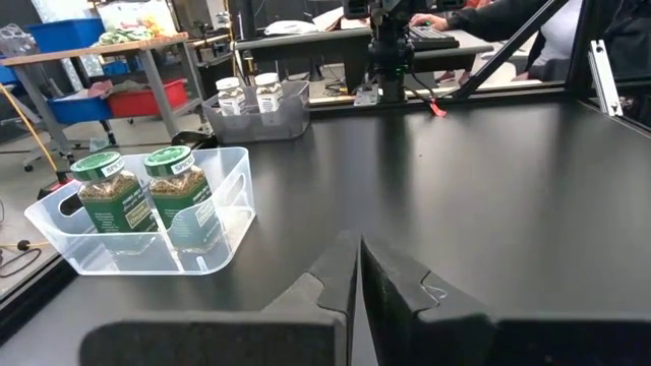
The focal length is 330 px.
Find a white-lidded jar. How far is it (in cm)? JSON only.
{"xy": [231, 98], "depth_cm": 66.5}
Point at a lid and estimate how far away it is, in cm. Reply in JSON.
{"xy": [103, 164], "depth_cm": 31.8}
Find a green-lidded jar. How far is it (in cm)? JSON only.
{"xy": [179, 188], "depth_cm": 31.1}
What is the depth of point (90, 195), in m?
0.324
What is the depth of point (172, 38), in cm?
287.7
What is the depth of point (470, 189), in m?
0.401
